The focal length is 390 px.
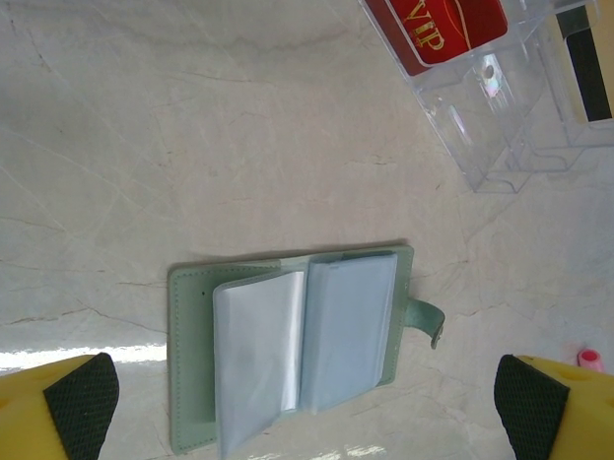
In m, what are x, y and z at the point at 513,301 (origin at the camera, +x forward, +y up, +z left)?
(0.361, -0.067, -0.193)

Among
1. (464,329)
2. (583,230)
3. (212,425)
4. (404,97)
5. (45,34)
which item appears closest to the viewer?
(45,34)

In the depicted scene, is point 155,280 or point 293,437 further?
point 293,437

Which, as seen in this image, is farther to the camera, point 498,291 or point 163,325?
point 498,291

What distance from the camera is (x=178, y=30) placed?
0.524 ft

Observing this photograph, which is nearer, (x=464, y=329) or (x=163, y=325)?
(x=163, y=325)

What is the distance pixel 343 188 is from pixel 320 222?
24mm

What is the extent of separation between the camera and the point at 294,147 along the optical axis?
20.1cm

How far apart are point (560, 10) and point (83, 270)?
0.262 metres

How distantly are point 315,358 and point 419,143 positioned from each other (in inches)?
5.86

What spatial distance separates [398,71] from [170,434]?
0.239 m

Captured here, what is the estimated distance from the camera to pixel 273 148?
0.641 ft

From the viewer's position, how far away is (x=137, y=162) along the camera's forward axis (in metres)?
0.163

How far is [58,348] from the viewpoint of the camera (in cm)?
16.4

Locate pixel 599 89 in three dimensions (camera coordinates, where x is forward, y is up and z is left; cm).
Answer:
(23.0, 8.4, -17.4)

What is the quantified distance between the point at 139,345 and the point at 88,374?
0.111 metres

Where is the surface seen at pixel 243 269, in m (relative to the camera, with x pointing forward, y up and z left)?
(0.200, -0.020, 0.033)

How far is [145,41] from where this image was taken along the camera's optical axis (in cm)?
15.4

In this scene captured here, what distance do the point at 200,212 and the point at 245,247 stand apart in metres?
0.031

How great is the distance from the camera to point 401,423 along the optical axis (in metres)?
0.312

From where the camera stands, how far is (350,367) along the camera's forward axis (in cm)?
24.8

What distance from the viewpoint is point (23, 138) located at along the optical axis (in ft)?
0.462

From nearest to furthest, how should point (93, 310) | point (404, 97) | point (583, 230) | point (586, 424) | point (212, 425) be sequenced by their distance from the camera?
point (586, 424) < point (93, 310) < point (212, 425) < point (404, 97) < point (583, 230)
